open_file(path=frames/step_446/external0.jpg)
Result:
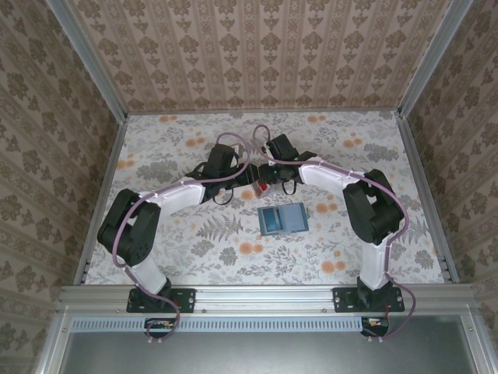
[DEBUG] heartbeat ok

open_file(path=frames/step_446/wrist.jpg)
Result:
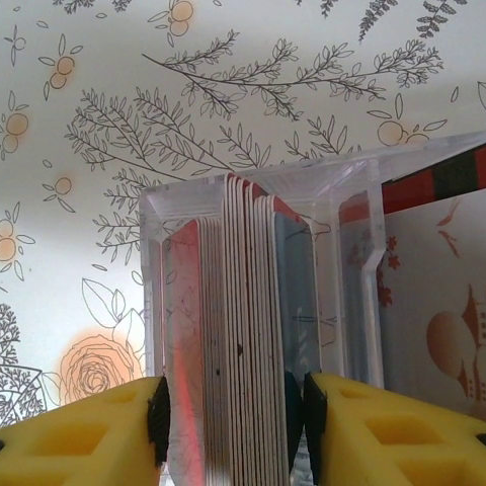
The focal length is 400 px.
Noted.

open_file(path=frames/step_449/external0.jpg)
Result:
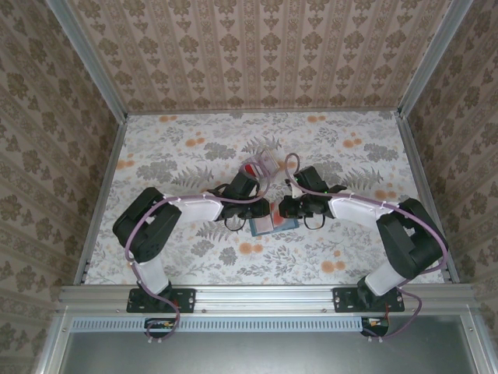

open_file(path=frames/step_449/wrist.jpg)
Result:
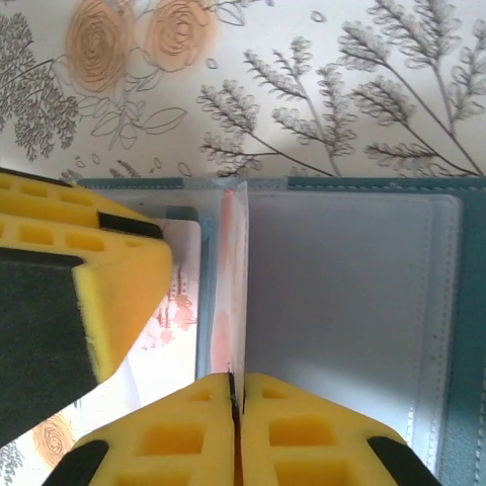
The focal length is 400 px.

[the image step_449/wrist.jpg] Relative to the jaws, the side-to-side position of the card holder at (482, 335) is 6 cm to the right.
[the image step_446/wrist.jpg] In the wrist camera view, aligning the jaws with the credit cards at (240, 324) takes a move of 0 cm to the right and 2 cm up.
